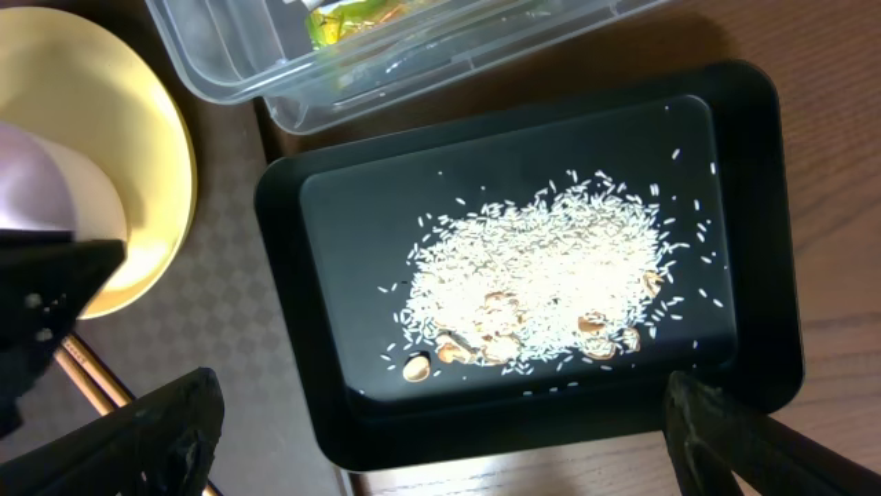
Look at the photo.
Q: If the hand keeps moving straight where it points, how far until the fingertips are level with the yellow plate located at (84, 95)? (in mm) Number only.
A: 215
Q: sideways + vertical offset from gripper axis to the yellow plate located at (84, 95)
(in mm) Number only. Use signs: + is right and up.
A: (-220, 42)
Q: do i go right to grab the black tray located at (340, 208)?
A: no
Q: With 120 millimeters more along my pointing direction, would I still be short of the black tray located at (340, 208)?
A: yes
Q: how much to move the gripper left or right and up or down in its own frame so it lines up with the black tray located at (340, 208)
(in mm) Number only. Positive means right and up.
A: (-60, -22)
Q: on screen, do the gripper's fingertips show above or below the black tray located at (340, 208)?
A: below
